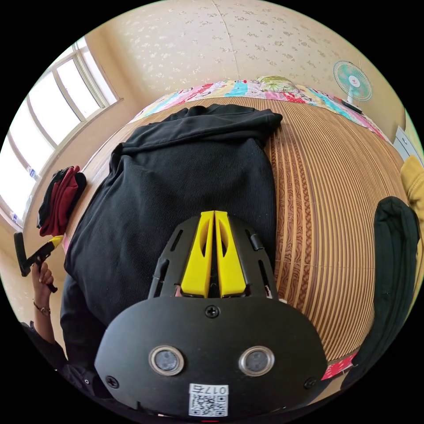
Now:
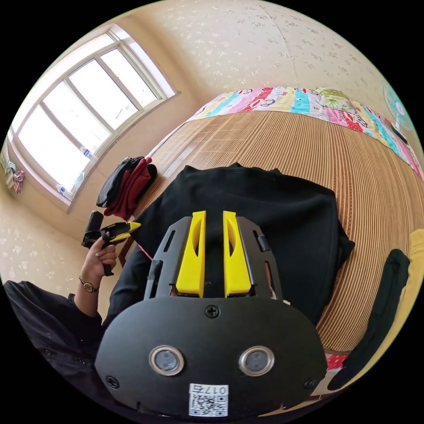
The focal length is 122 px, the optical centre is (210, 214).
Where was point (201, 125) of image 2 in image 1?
[135, 125]
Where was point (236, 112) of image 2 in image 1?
[170, 107]
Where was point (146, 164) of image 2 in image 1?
[73, 172]
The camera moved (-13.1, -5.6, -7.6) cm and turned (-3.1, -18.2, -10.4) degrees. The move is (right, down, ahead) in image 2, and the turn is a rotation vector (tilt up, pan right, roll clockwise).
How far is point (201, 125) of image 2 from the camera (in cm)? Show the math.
In image 1: (135, 125)
Lens distortion: too large to triangulate
Depth by eye ~ 80.9 cm
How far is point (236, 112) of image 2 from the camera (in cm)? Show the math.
In image 1: (170, 107)
Lens distortion: too large to triangulate
Depth by eye ~ 70.5 cm
